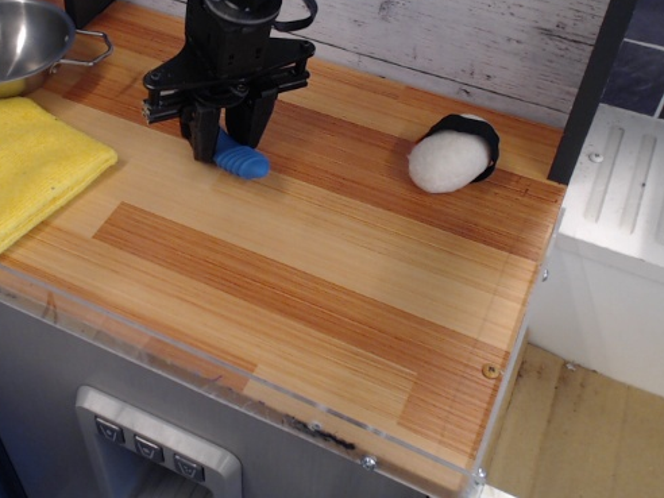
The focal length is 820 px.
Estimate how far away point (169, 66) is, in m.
0.438
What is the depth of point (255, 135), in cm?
48.7
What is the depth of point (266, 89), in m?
0.460
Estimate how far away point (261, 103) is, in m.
0.464
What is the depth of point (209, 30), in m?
0.431
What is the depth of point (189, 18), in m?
0.451
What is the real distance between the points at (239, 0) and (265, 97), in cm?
7.3
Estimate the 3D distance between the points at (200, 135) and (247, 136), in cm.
4.0
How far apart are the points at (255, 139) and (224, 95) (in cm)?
4.2
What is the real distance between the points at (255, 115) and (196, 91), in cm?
4.4
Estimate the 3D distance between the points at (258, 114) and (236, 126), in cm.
3.4
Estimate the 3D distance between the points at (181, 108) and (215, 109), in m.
0.019
